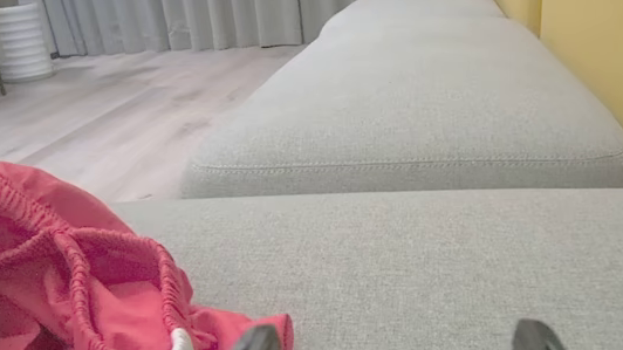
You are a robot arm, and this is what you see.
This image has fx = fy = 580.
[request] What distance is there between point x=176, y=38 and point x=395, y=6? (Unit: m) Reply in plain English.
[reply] My estimate is 2.48 meters.
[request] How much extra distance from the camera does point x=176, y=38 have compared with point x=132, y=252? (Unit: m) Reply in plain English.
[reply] 3.81 meters behind.
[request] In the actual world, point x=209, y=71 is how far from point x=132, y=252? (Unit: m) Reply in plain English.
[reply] It's about 3.11 meters.
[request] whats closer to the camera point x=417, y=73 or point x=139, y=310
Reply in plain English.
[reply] Point x=139, y=310, by the look of it.
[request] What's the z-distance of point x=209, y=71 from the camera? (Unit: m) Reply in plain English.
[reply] Point x=209, y=71 sits about 3.29 meters away.
